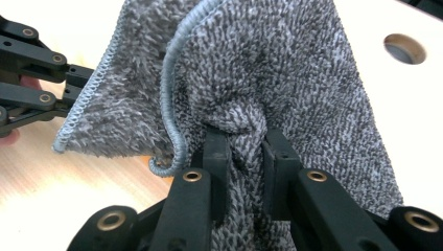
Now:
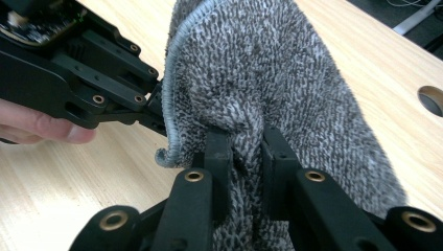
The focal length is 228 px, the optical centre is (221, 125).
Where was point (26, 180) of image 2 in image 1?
out of view
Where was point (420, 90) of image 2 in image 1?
[386, 40]
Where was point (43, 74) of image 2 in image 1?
out of view
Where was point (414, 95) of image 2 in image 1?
[378, 45]
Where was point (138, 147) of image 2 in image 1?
hidden
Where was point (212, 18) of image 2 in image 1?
moved
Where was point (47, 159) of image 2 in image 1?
out of view
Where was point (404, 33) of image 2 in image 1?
out of view
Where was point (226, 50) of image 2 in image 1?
moved
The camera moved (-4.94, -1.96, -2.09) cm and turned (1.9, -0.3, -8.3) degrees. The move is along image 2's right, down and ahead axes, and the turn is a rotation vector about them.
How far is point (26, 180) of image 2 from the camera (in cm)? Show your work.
Match in image 1: out of view, so can't triangulate
Depth by eye ≈ 19.4 cm
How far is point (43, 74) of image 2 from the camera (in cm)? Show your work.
Match in image 1: out of view, so can't triangulate
Depth by eye ≈ 10.6 cm
